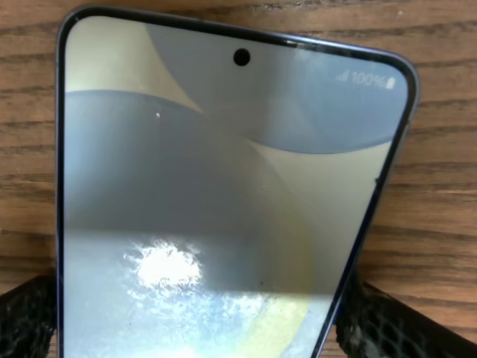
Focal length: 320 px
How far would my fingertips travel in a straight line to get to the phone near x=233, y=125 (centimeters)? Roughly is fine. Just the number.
5

